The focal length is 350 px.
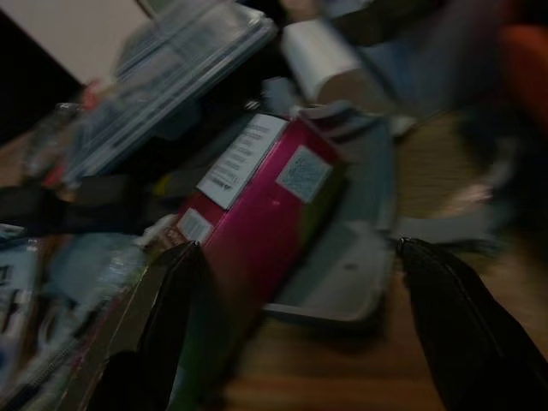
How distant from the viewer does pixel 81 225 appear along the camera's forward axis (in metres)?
0.185

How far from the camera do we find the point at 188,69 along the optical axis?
8.29 inches

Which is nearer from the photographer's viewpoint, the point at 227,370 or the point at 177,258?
the point at 177,258

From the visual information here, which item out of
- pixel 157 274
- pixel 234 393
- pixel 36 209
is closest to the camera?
pixel 157 274

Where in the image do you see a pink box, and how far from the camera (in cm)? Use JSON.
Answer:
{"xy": [258, 200], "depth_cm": 11.3}

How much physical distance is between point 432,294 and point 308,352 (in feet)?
0.145

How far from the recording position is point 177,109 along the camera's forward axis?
0.201 m

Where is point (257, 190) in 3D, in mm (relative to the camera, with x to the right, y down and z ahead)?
(-6, -3, 112)

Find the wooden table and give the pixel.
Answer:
(360, 376)

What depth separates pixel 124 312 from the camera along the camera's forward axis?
70 millimetres

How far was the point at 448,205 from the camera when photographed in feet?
0.379

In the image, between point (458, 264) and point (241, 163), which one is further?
point (241, 163)

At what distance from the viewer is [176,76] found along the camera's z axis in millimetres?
215

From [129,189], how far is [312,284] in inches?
4.05

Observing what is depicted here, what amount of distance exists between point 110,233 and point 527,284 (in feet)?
0.609

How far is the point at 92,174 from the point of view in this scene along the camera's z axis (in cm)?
20.1

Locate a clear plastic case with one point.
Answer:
(185,73)

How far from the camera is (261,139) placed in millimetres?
120

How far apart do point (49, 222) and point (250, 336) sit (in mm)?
129

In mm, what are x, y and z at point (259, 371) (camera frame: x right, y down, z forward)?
(-5, 55, 111)
